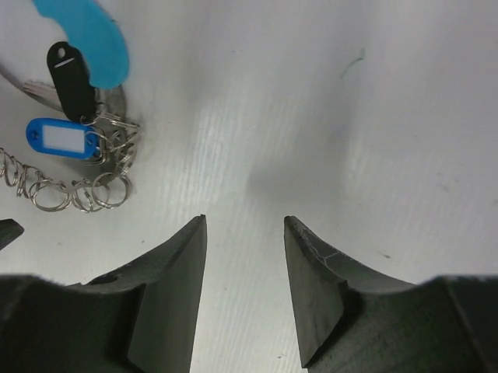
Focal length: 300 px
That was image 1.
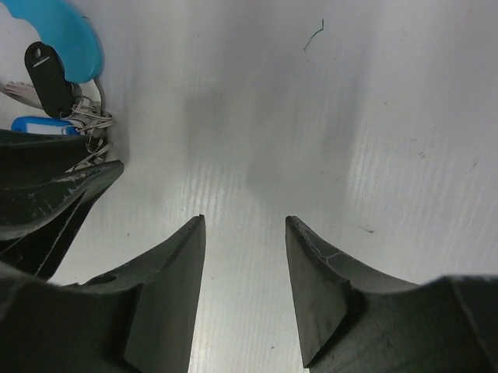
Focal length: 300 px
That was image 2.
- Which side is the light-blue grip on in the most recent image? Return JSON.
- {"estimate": "left"}
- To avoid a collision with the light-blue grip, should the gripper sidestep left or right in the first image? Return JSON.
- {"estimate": "right"}
